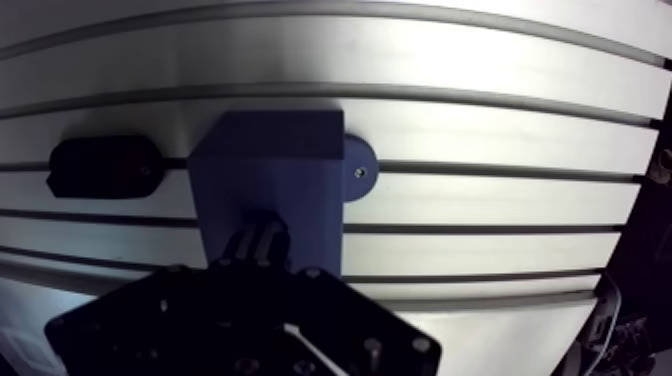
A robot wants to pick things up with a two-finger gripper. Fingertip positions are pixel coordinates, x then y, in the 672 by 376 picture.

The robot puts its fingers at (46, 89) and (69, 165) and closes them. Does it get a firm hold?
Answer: No

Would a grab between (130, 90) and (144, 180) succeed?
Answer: No

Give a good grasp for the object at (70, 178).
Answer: [[94, 127], [113, 202]]

